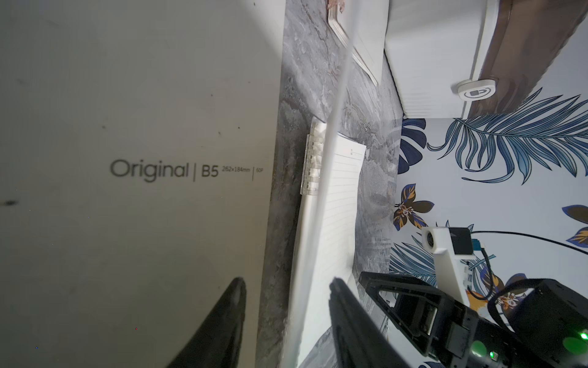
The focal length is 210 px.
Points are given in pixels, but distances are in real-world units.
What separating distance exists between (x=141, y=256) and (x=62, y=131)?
48 mm

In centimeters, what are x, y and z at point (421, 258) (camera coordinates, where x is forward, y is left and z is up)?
(59.0, -37.8, -22.6)

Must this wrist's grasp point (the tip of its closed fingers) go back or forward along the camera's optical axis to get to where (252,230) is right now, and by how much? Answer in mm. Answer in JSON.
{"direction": "forward", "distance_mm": 37}

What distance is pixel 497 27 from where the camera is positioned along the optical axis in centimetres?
26.7

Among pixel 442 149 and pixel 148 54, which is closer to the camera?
pixel 148 54

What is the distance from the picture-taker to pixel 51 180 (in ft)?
0.202

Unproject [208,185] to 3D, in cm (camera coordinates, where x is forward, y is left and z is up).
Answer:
(10.4, 4.1, -0.5)

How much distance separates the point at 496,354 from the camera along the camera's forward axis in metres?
0.234

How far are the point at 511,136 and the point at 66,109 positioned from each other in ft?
2.423

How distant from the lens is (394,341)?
2.024 feet

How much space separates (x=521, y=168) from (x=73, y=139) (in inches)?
28.98

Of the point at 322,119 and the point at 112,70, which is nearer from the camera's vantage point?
the point at 112,70

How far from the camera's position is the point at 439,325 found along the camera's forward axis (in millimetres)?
244

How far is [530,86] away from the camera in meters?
0.366

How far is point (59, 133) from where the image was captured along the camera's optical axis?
0.062 meters

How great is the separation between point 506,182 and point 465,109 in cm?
20.5

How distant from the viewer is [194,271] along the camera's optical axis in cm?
10.1

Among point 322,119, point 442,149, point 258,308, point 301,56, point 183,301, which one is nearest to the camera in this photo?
point 183,301

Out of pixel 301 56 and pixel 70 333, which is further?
pixel 301 56

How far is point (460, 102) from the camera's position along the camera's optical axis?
43.7cm

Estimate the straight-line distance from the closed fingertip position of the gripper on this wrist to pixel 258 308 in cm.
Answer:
6.5

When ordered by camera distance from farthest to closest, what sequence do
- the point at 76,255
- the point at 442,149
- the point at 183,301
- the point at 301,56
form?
the point at 442,149
the point at 301,56
the point at 183,301
the point at 76,255

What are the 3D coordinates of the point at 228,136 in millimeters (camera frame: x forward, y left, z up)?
(111, 33, 19)

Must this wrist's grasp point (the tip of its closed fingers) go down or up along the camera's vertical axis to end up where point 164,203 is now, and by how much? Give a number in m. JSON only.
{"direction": "up", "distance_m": 0.039}

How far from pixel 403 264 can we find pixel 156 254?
70.1 centimetres

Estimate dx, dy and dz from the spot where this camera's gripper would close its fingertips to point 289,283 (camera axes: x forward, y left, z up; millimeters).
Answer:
(80, 1, -37)

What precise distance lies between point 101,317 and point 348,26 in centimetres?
26.7
